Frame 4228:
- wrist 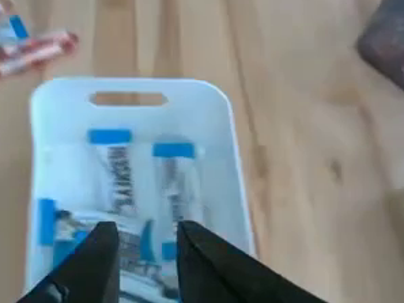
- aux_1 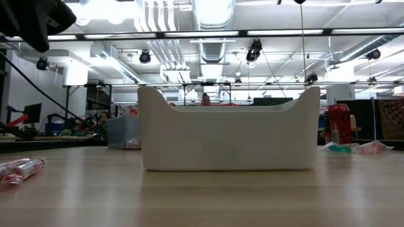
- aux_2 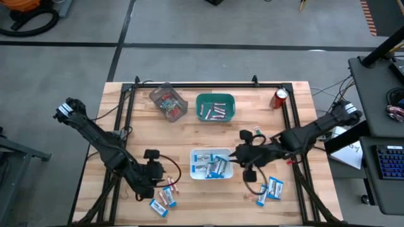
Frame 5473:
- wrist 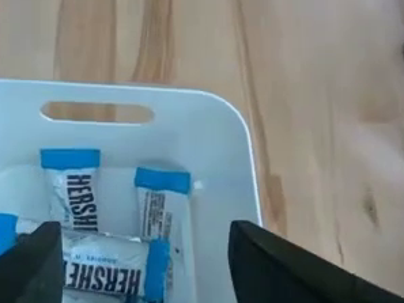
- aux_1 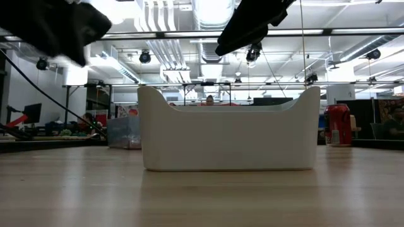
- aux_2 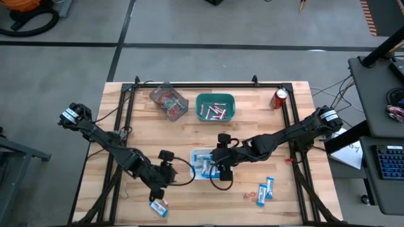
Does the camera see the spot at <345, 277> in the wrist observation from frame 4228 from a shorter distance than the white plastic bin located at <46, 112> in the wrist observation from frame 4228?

No.

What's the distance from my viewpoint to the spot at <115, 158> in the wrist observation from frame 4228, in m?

0.347 metres.

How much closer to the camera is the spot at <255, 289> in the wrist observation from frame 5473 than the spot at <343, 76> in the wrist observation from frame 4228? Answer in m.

0.370 metres.

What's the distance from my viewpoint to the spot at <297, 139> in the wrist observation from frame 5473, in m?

0.323 metres.

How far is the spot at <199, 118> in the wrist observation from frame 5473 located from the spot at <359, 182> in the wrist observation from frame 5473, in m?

0.148 metres.

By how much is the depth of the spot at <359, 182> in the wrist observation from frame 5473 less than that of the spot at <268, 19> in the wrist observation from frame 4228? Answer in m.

0.162 metres.

